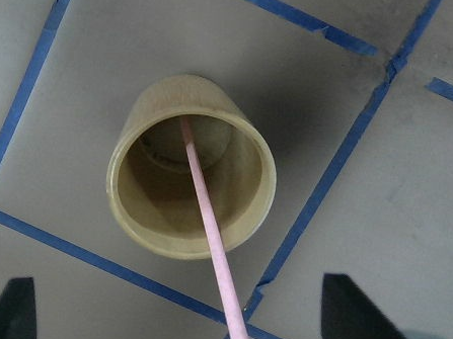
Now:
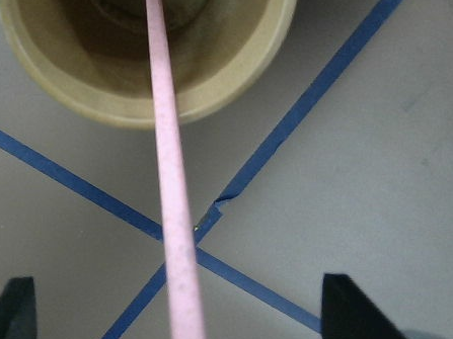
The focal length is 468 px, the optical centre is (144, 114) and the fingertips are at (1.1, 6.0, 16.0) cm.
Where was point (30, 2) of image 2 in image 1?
[121, 186]
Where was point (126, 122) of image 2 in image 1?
[190, 256]
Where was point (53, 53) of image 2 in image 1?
[138, 216]
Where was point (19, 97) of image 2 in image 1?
[100, 226]
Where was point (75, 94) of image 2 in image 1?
[155, 242]
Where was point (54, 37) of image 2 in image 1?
[136, 203]
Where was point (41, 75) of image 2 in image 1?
[135, 235]
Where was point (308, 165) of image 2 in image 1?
[323, 250]
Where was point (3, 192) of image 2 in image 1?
[94, 296]
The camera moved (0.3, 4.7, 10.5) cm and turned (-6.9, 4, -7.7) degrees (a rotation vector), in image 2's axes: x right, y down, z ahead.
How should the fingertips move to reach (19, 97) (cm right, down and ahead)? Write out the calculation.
In image 1: (100, 226)
Lens distortion: small
Corrected for the turn = (100, 226) rotated by (6.9, -4, 7.7) degrees = (57, 160)
Shift in y = 160 - 97 = 63 px
Pixels from centre = 160 - 114 = 46 px
Depth = (focal length × move down - pixels from centre × move ahead) / shift = (468 × 4.7 - 46 × 10.5) / 63 = (2199.6 - 483) / 63 = 1716.6 / 63 = 27.2 cm
Right of the camera = (x - centre x) × depth / focal length = (19 - 144) × 27.2 / 468 = -7.3 cm
Down from the camera = (y - centre y) × depth / focal length = (97 - 114) × 27.2 / 468 = -1.0 cm
From the fingertips = (right, down, depth) - fingertips = (-7.3, -1.0, 27.2) - (1.1, 6.0, 16.0) = (-8.4, -7.0, 11.2) cm
Between the fingers? no
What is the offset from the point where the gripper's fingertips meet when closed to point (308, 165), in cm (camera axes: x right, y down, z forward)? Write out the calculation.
In image 1: (323, 250)
Lens distortion: small
Corrected for the turn = (323, 250) rotated by (6.9, -4, 7.7) degrees = (267, 208)
Shift in y = 208 - 165 = 43 px
Pixels from centre = 208 - 114 = 94 px
Depth = (focal length × move down - pixels from centre × move ahead) / shift = (468 × 4.7 - 94 × 10.5) / 43 = (2199.6 - 987) / 43 = 1212.6 / 43 = 28.2 cm
Right of the camera = (x - centre x) × depth / focal length = (308 - 144) × 28.2 / 468 = 9.9 cm
Down from the camera = (y - centre y) × depth / focal length = (165 - 114) × 28.2 / 468 = 3.1 cm
From the fingertips = (right, down, depth) - fingertips = (9.9, 3.1, 28.2) - (1.1, 6.0, 16.0) = (8.8, -2.9, 12.2) cm
Between the fingers? no
